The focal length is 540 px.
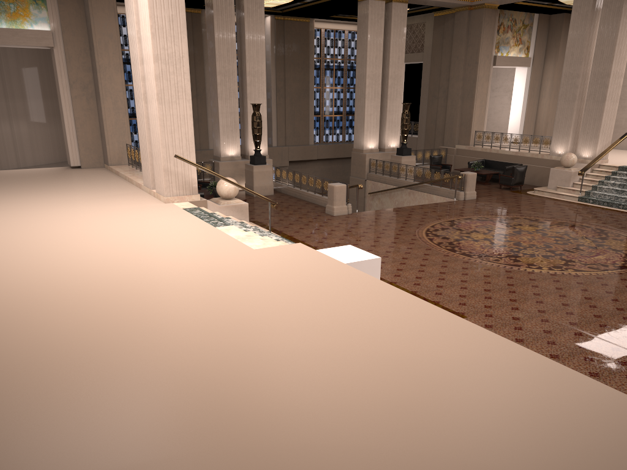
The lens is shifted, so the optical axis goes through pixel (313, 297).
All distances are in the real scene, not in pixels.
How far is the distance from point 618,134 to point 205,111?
17618 mm

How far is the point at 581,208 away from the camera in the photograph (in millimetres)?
15729

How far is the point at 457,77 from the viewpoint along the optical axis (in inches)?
874

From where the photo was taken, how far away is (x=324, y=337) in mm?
4985

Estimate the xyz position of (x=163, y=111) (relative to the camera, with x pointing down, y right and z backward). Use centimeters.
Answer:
(-359, -291, -1044)

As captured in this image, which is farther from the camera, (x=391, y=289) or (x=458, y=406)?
(x=391, y=289)

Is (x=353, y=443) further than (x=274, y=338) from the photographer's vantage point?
No

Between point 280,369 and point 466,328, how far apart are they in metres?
1.94

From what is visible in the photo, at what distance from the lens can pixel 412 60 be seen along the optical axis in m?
24.5

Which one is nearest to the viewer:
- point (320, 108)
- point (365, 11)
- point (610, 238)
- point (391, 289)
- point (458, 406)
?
point (458, 406)

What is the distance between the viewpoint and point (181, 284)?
6332 mm

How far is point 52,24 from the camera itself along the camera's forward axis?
14501 millimetres

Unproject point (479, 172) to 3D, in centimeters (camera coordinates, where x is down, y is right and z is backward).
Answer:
(-455, 604, -1968)

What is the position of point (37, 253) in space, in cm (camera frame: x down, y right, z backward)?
(-61, -387, -755)

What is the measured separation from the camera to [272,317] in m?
5.41

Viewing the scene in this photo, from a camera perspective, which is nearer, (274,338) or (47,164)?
(274,338)

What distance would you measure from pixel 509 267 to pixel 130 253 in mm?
6891

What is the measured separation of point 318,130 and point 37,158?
43.2ft

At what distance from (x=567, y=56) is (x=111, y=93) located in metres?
14.5

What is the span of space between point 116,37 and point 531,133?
1867cm

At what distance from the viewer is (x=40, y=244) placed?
797 centimetres

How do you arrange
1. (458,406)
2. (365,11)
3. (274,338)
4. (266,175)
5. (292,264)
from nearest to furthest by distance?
(458,406)
(274,338)
(292,264)
(266,175)
(365,11)

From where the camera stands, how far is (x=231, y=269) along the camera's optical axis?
689cm
